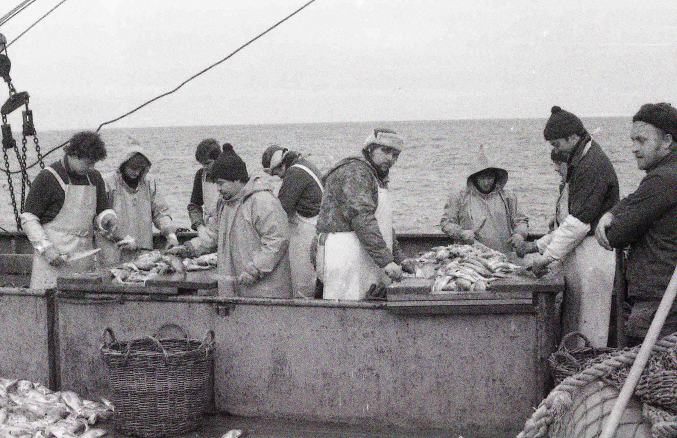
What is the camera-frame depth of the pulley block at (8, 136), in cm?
1025.0
